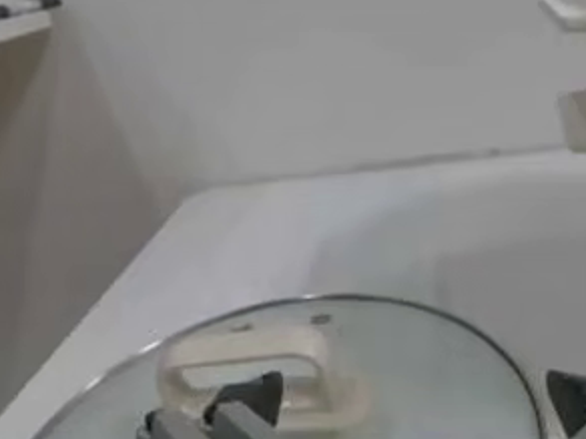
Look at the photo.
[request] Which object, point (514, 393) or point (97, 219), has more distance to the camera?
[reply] Point (97, 219)
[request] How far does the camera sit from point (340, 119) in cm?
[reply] 68.1 centimetres
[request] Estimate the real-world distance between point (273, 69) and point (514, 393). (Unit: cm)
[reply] 43.8 centimetres
